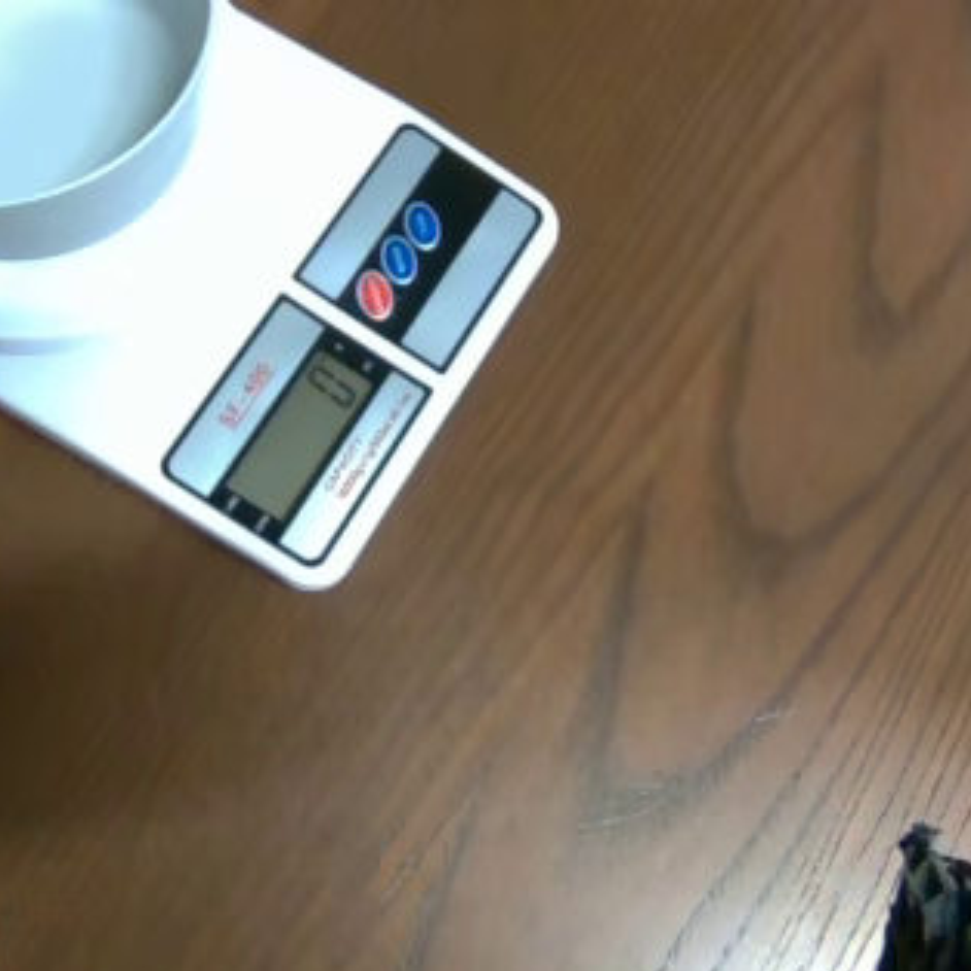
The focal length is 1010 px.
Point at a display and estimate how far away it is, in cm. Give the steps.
Location: (323, 400)
Opposite edges: (254, 502), (345, 366)
Span in the image = sqrt((345 - 254)^2 + (502 - 366)^2) = 164 px
Real span: about 5.1 cm
Depth = focal length * real span / span in the image = 1010 * 5.1 / 164 = 31.4 cm
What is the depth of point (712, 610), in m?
0.32
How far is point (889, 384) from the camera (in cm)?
34.0
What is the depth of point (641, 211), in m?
0.35
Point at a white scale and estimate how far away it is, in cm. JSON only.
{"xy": [239, 350], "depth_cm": 30.3}
